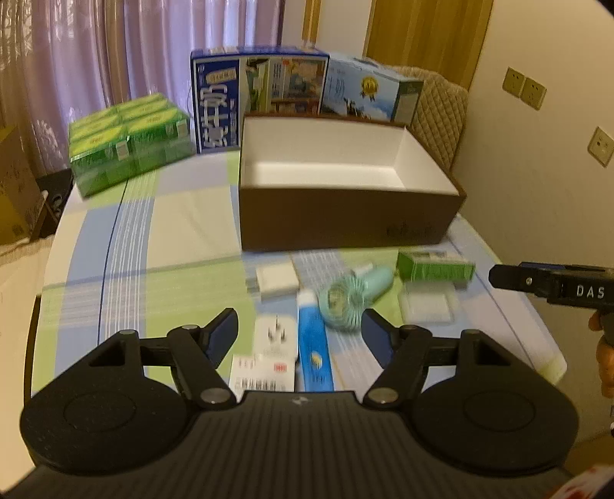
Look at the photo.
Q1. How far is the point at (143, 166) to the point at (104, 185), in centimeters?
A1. Around 9.2 cm, point to point.

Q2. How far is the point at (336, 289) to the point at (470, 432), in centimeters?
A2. Around 29.1 cm, point to point.

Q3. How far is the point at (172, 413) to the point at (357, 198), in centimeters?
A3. Around 34.6 cm, point to point.

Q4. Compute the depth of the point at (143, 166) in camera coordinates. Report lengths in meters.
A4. 0.509 m from the camera.

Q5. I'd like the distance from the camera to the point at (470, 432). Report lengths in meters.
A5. Somewhere near 0.042 m.

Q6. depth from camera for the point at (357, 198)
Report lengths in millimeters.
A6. About 366 mm from the camera.

